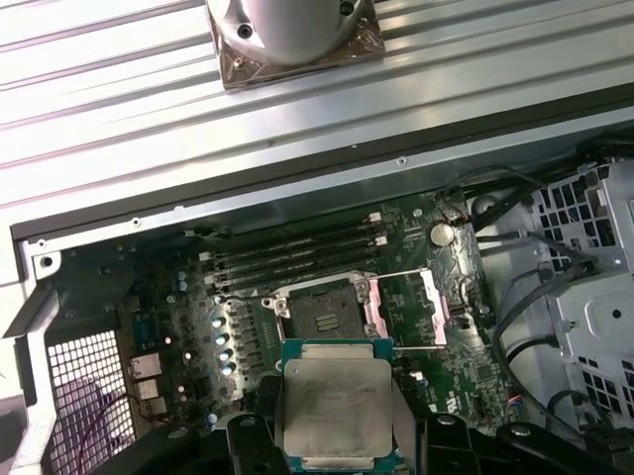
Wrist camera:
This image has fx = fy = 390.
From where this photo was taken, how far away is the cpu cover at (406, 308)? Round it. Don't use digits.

Thirty-four centimetres.

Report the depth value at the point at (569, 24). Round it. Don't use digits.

Thirty-seven centimetres.

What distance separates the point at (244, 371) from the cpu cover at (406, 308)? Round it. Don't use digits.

Fifteen centimetres.

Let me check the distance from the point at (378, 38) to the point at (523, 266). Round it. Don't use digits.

Twenty-five centimetres.

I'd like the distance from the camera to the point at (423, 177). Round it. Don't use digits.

Twenty-nine centimetres.

